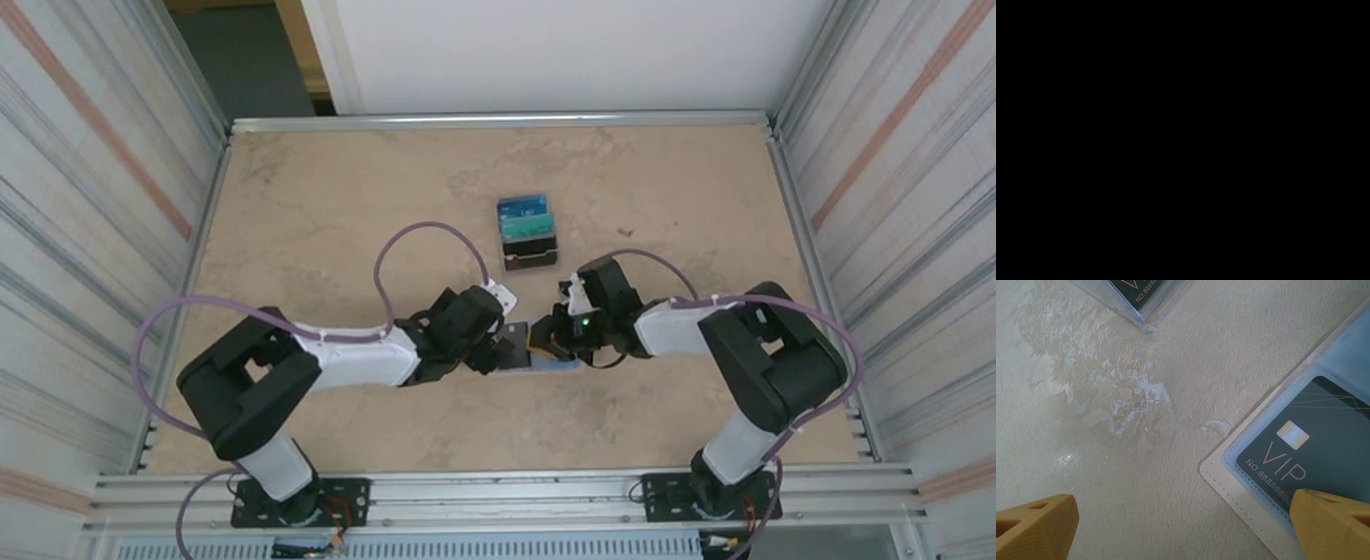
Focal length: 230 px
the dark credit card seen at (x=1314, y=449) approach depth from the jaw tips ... 1.5cm
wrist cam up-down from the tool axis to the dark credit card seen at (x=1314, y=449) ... up: 1.6cm
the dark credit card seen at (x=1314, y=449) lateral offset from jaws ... right: 5.8cm
